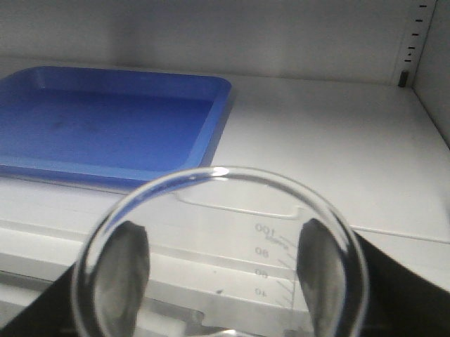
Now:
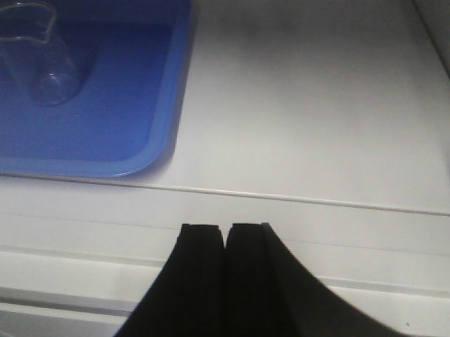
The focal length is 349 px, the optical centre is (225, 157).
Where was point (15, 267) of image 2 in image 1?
[64, 246]
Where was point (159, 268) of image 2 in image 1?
[182, 258]
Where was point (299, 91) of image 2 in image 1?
[314, 148]
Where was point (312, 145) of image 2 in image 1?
[323, 184]
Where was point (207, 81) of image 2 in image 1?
[238, 136]
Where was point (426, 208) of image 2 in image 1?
[424, 236]
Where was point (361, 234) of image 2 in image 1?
hidden
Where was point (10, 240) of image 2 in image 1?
[65, 225]
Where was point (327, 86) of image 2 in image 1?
[338, 146]
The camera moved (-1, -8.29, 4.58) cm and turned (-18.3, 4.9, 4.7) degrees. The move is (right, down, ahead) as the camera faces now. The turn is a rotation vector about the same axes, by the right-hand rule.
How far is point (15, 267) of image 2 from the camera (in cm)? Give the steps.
Match in image 1: (64, 246)
Lens distortion: small
Without the rotation = (64, 246) rotated by (18.3, -4.9, -4.7) degrees = (36, 148)
Disparity in y = 148 - 267 = -119 px
Pixels from centre = 148 - 157 = -9 px
Depth = (focal length · move down - pixels from centre · move ahead) / disparity = (349 · (-8.29) - (-9) · 4.58) / (-119) = (-2893.21 - (-41.22)) / (-119) = -2851.99 / (-119) = 24.0 cm
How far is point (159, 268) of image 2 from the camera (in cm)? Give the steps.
Match in image 1: (182, 258)
Lens distortion: small
Without the rotation = (182, 258) rotated by (18.3, -4.9, -4.7) degrees = (157, 149)
Disparity in y = 149 - 268 = -119 px
Pixels from centre = 149 - 157 = -8 px
Depth = (focal length · move down - pixels from centre · move ahead) / disparity = (349 · (-8.29) - (-8) · 4.58) / (-119) = (-2893.21 - (-36.64)) / (-119) = -2856.57 / (-119) = 24.0 cm
